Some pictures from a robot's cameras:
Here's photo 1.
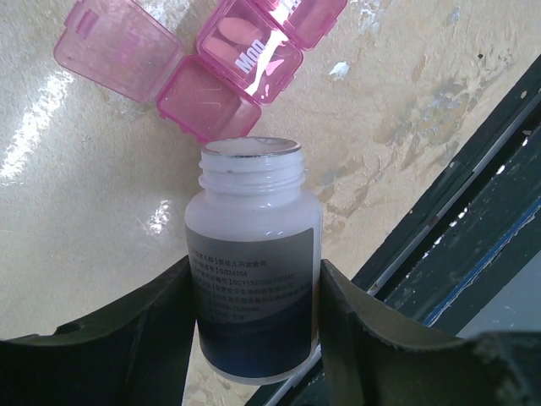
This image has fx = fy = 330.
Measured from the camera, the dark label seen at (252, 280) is 4 in away.
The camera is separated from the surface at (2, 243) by 6 in.
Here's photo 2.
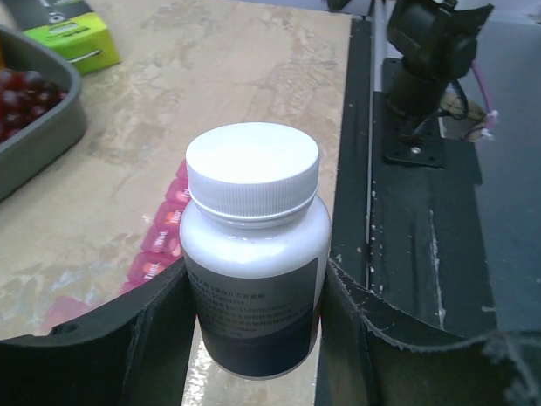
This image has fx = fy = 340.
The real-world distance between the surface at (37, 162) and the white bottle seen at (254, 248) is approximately 15 in.
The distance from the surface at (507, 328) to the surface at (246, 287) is 12 in.
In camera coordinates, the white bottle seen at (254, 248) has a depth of 4 in.
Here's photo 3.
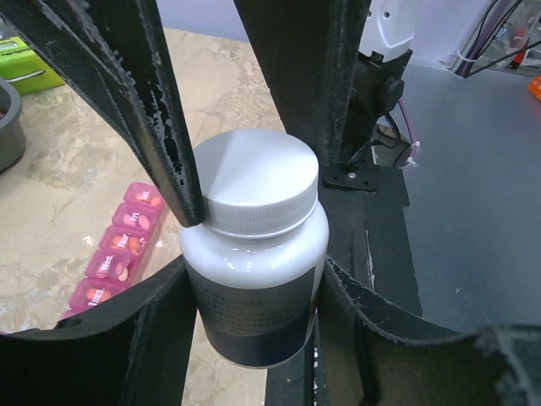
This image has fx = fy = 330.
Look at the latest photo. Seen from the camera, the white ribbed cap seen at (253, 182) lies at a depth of 3 in.
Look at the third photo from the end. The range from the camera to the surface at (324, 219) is 8 in.
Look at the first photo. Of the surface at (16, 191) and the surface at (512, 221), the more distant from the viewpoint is the surface at (512, 221).
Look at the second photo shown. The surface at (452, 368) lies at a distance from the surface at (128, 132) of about 17 in.
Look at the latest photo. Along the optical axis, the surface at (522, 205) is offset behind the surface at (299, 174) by 14 in.
